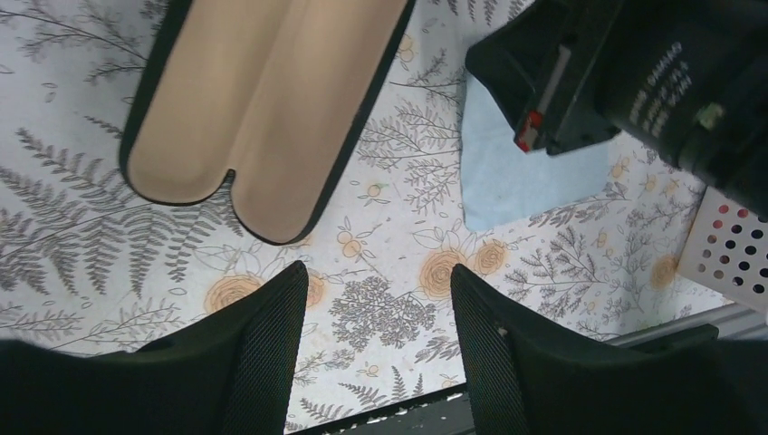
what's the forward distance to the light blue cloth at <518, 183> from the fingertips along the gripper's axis Roughly 13.3 centimetres ahead of the tips.
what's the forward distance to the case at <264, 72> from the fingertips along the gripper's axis Roughly 11.4 centimetres ahead of the tips.
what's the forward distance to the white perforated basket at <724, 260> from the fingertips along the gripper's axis Roughly 12.3 centimetres ahead of the tips.
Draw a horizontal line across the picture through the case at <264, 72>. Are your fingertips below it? Yes.
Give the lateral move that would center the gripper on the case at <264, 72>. 6.3 centimetres to the left, approximately.
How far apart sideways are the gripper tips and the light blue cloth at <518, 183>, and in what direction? Looks like 10.4 centimetres to the right.
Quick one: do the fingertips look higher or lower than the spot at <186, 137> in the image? In the image, the fingertips appear lower than the spot at <186, 137>.
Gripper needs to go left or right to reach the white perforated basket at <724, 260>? Right, no doubt.
